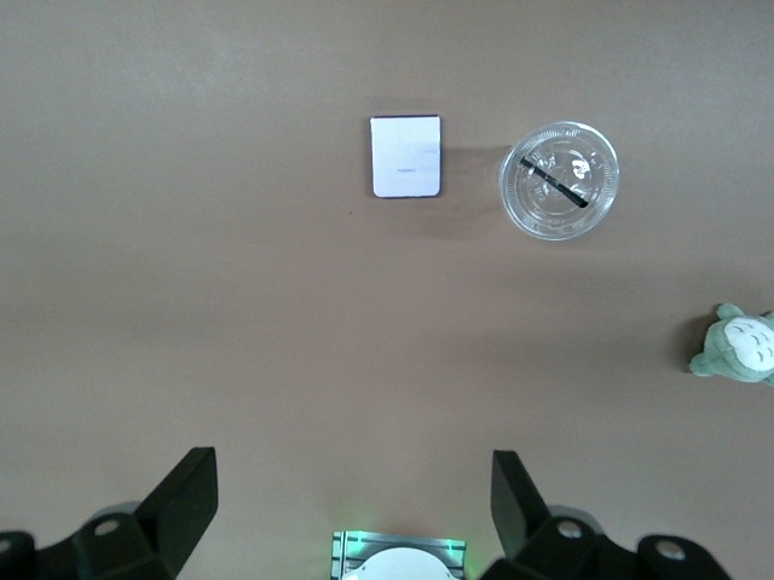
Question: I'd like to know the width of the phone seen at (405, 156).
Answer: About 7.5 centimetres across.

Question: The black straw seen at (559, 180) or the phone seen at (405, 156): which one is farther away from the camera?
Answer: The phone is further.

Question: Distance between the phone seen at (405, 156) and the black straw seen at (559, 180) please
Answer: Around 17.9 centimetres.

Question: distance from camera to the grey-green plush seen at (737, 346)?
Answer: Around 51.6 centimetres.

